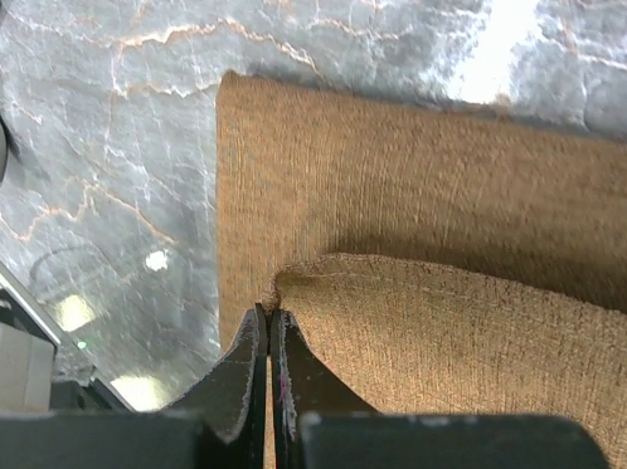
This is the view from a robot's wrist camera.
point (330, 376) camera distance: 0.093 m
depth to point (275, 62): 0.167 m
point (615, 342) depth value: 0.115 m
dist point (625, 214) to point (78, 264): 0.312 m
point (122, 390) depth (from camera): 0.358 m
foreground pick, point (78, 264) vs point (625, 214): point (625, 214)
